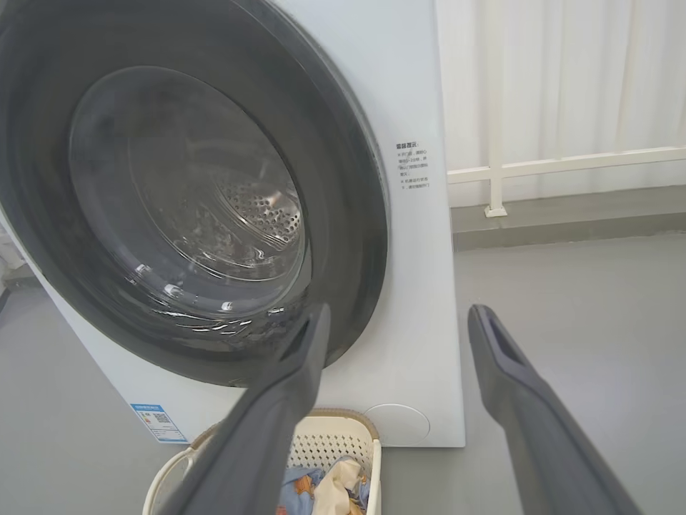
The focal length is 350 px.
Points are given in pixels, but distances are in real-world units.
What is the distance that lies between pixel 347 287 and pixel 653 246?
3.304ft

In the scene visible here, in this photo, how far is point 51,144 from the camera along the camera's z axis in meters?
0.409

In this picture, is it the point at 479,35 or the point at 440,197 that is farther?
the point at 479,35

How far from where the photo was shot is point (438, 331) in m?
0.423

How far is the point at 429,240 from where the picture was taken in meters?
0.370

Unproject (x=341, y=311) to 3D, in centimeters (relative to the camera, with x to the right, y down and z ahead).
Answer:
(0.0, 5.9, 38.8)

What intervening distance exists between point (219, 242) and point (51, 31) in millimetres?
256

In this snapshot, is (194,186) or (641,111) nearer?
(194,186)

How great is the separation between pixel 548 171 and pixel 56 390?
4.913 ft

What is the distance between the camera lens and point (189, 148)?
1.353 ft

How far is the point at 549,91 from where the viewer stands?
976 millimetres

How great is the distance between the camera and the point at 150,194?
0.460 m

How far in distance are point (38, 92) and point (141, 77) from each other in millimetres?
108

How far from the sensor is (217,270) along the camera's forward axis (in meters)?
0.498

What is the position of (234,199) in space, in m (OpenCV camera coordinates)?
(-0.127, -0.068, 0.439)

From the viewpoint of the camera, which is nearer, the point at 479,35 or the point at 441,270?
the point at 441,270

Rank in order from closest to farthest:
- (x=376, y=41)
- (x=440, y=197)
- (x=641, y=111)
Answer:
(x=376, y=41), (x=440, y=197), (x=641, y=111)

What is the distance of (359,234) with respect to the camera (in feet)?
1.106

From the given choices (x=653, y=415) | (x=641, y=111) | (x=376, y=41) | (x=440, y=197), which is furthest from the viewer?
(x=641, y=111)

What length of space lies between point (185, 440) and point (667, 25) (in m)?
1.519

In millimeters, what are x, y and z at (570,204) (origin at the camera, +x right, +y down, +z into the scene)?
(765, -180, 1097)

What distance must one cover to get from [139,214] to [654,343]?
90.5cm

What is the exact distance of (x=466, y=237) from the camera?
109.1 cm
